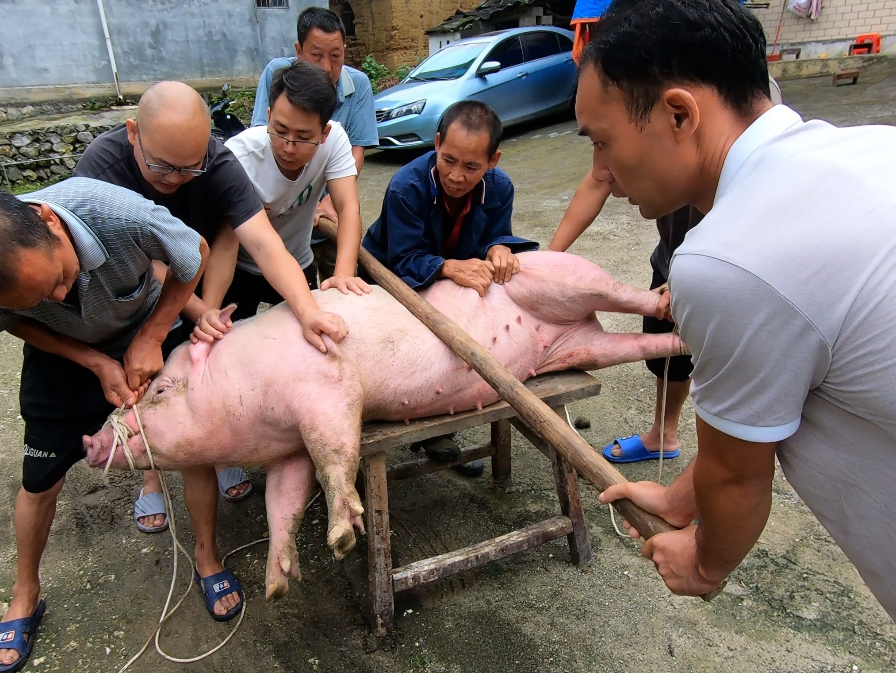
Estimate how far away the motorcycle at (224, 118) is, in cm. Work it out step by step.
Edge pixels: (223, 84), (241, 131)
Actual span ≈ 30.1 cm
Apparent span = √((241 - 223)² + (131 - 84)²) = 50 px
Focal length ≈ 610 px
Depth = focal length · actual span / apparent span = 610 · 30.1 / 50 = 367.2 cm
